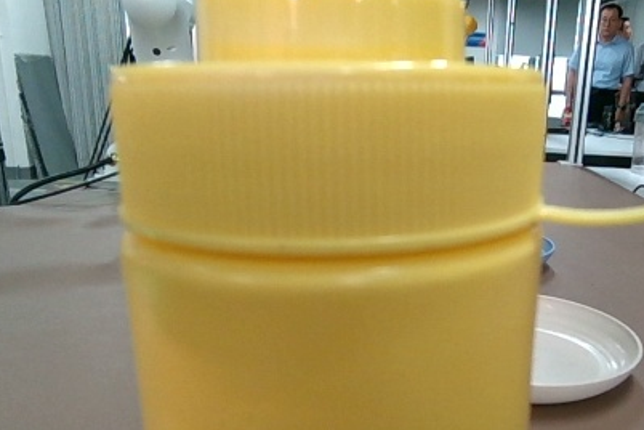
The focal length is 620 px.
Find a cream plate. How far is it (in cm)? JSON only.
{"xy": [585, 350], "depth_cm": 52.2}
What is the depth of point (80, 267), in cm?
71.4
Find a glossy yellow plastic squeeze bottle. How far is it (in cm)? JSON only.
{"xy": [332, 178], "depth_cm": 6.6}
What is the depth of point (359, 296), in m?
0.069
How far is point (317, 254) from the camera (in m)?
0.068
